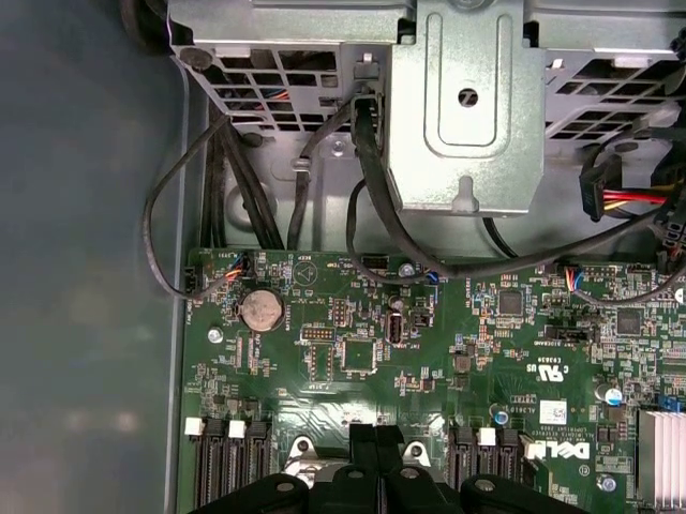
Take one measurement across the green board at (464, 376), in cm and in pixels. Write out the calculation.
Actual size ≈ 23.4 cm
Opposite edges: (185, 340), (654, 401)
Size in pixels = √((654 - 185)² + (401 - 340)²) = 473 px
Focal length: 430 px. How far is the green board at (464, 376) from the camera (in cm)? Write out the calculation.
Depth = focal length · actual size / size in pixels = 430 · 23.4 / 473 = 21.3 cm
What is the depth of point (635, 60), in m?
0.137
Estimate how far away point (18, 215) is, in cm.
10.9
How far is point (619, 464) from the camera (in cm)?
20.4
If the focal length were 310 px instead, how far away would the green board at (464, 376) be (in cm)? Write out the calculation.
Depth = focal length · actual size / size in pixels = 310 · 23.4 / 473 = 15.3 cm
